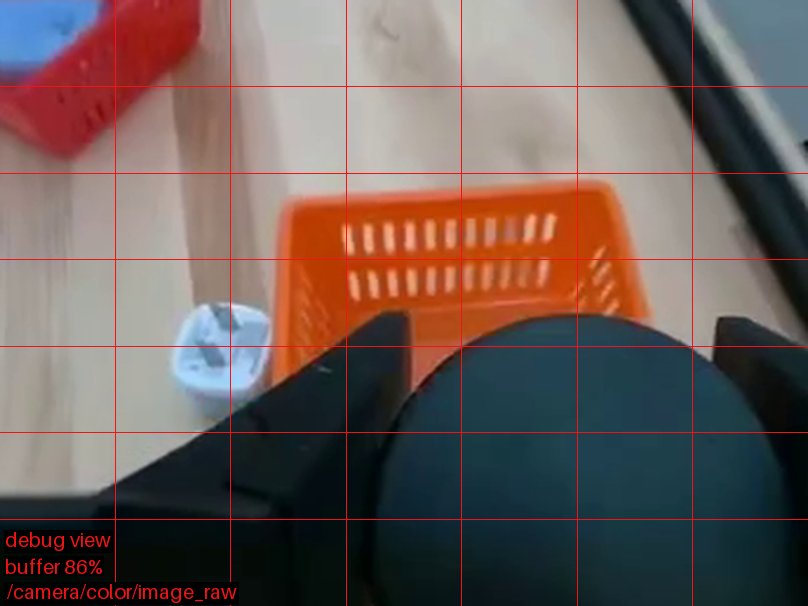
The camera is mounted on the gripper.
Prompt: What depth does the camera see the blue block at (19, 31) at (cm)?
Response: 31.4 cm

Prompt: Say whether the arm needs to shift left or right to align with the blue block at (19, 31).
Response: Left

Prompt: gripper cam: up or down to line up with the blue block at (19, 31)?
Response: Up

